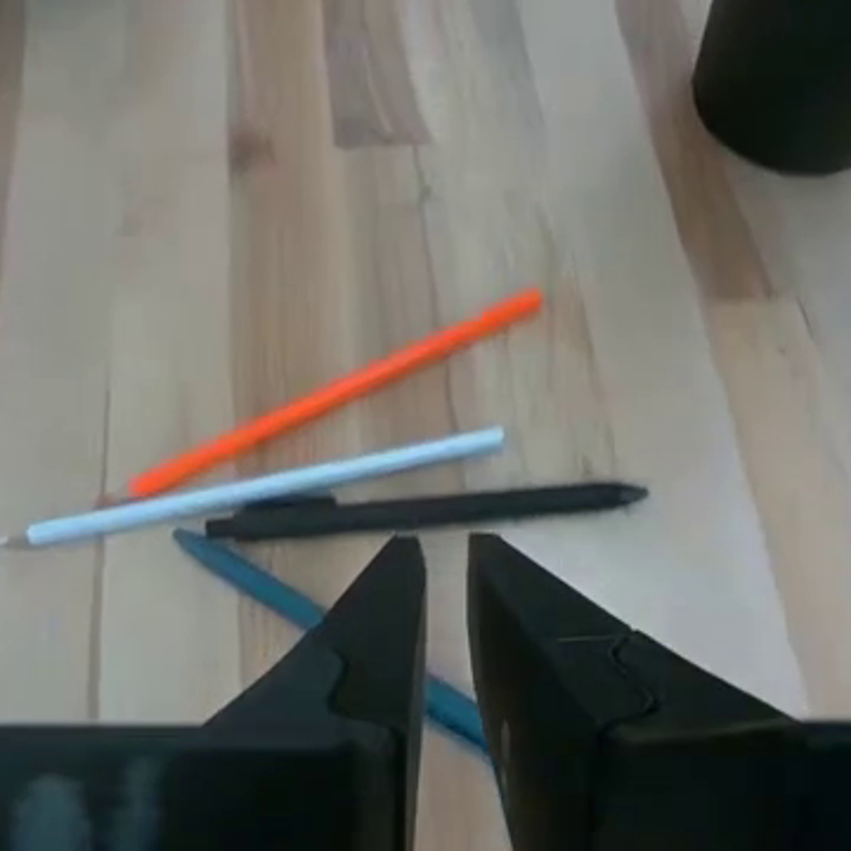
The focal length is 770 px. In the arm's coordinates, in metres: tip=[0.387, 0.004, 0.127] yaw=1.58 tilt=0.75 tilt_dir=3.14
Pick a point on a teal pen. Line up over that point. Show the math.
Teal pen: pixel (450, 705)
Going straight down, the gripper lands at: (398, 659)
Offset right in the image ≈ 0.016 m
Offset up in the image ≈ -0.014 m
Image right, in the arm's axes = (cos(yaw), sin(yaw)) = (cos(1.58), sin(1.58)) = (-0.009, 1.000)
Image up, in the arm's axes = (-sin(yaw), cos(yaw)) = (-1.000, -0.009)
Move = offset right × image right + offset up × image up = 0.016 × (-0.009, 1.000) + (-0.014) × (-1.000, -0.009) = (0.014, 0.016) m
Target = tip + move = (0.387, 0.004) + (0.014, 0.016) = (0.401, 0.020) m
Distance to move = √(0.014² + 0.016²) = 0.021 m
Lined up before moving (within 0.02 m)? 0.021 ≥ 0.02, so no
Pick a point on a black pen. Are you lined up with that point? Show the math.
Black pen: pixel (313, 518)
Going straight down, the gripper lands at: (398, 659)
Offset right in the image ≈ -0.028 m
Offset up in the image ≈ 0.043 m
Image right, in the arm's axes = (cos(yaw), sin(yaw)) = (cos(1.58), sin(1.58)) = (-0.009, 1.000)
Image up, in the arm's axes = (-sin(yaw), cos(yaw)) = (-1.000, -0.009)
Move = offset right × image right + offset up × image up = -0.028 × (-0.009, 1.000) + 0.043 × (-1.000, -0.009) = (-0.043, -0.028) m
Target = tip + move = (0.387, 0.004) + (-0.043, -0.028) = (0.344, -0.024) m
Distance to move = √((-0.043)² + (-0.028)²) = 0.051 m
Lined up (within 0.02 m)? 0.051 ≥ 0.02, so no
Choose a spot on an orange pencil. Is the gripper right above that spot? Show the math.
Orange pencil: pixel (360, 381)
Going straight down, the gripper lands at: (398, 659)
Offset right in the image ≈ -0.013 m
Offset up in the image ≈ 0.095 m
Image right, in the arm's axes = (cos(yaw), sin(yaw)) = (cos(1.58), sin(1.58)) = (-0.009, 1.000)
Image up, in the arm's axes = (-sin(yaw), cos(yaw)) = (-1.000, -0.009)
Move = offset right × image right + offset up × image up = -0.013 × (-0.009, 1.000) + 0.095 × (-1.000, -0.009) = (-0.095, -0.014) m
Target = tip + move = (0.387, 0.004) + (-0.095, -0.014) = (0.292, -0.010) m
Distance to move = √((-0.095)² + (-0.014)²) = 0.096 m
Lined up (within 0.02 m)? 0.096 ≥ 0.02, so no
